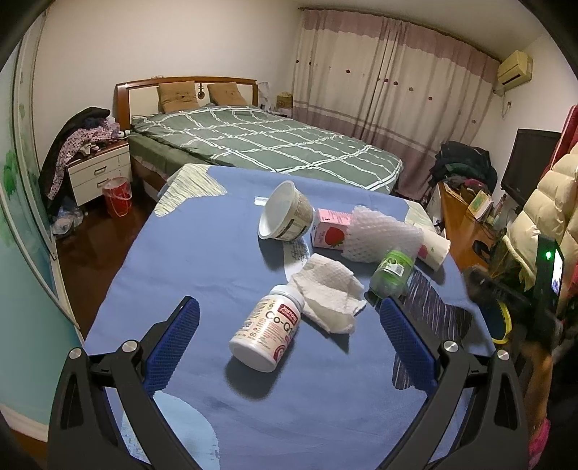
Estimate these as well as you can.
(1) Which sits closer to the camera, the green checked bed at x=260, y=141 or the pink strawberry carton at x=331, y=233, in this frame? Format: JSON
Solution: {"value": "pink strawberry carton"}
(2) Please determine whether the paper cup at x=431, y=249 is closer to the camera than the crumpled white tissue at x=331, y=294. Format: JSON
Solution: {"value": false}
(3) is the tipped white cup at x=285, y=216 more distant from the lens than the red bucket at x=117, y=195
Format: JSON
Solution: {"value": false}
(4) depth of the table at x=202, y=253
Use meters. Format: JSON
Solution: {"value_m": 0.30}
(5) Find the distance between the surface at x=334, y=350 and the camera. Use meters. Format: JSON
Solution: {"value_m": 0.22}
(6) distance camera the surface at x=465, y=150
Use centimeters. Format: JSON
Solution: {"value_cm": 188}
